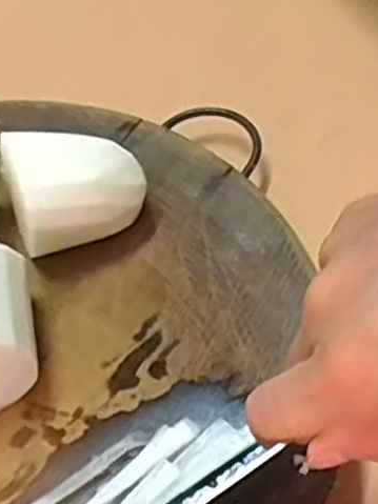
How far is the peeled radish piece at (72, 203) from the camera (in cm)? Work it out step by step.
Edges: (2, 180), (146, 180)
Actual size ≈ 6.7 cm
Size in pixels = 146 - 2 = 144 px
Focal length ≈ 770 px
Distance from the camera = focal length * actual size / size in pixels = 770 * 6.7 / 144 = 35.8 cm
